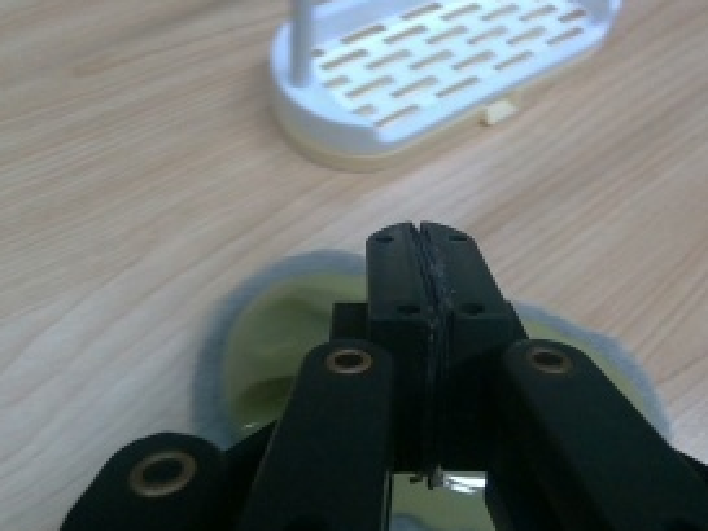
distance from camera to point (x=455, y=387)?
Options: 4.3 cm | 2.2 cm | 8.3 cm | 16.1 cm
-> 8.3 cm
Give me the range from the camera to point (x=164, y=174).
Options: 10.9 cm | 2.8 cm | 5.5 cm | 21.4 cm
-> 21.4 cm
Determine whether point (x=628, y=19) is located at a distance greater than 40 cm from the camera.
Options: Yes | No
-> No
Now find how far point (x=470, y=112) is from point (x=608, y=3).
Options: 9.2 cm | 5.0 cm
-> 9.2 cm
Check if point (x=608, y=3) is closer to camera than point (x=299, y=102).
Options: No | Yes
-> No
